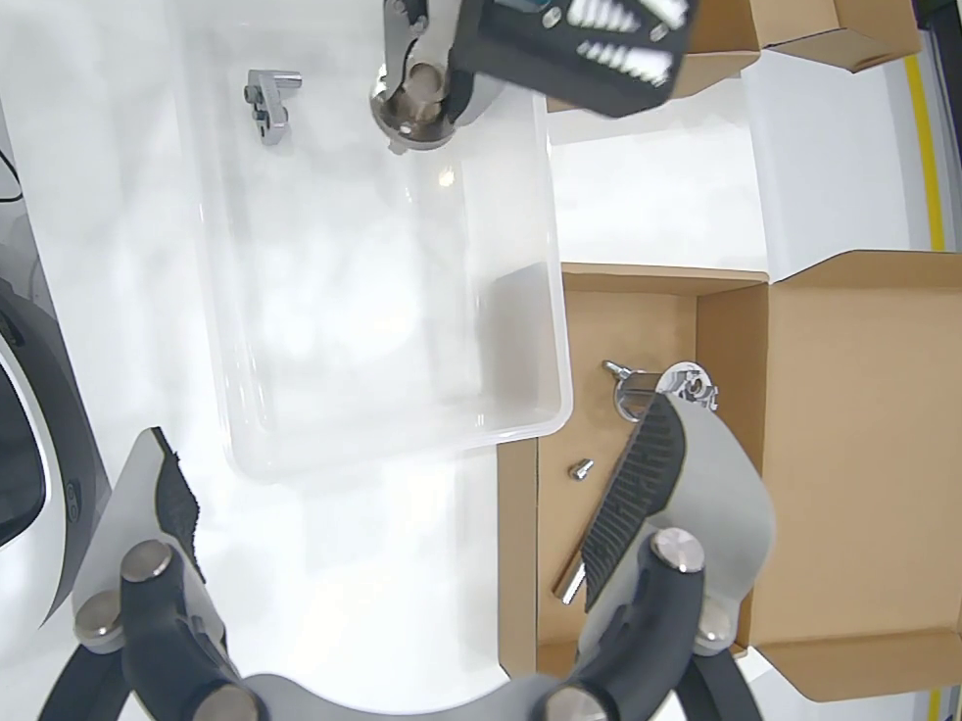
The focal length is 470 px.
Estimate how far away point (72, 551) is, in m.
0.578
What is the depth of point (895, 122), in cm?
116.0
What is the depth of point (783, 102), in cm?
106.6
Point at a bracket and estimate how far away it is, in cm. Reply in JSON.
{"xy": [269, 102], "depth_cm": 29.7}
